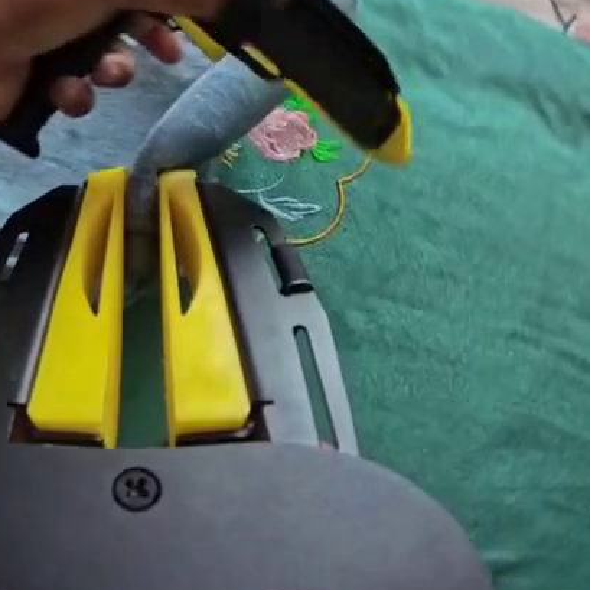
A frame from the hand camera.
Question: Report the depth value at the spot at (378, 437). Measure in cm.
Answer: 23.7 centimeters.

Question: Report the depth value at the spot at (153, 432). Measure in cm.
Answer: 22.2 centimeters.

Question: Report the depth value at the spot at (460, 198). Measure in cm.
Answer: 30.7 centimeters.

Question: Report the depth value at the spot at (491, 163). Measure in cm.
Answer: 32.4 centimeters.

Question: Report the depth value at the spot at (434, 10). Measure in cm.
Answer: 41.3 centimeters.

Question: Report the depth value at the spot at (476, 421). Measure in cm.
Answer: 24.2 centimeters.

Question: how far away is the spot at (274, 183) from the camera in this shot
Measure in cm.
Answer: 30.5 centimeters.

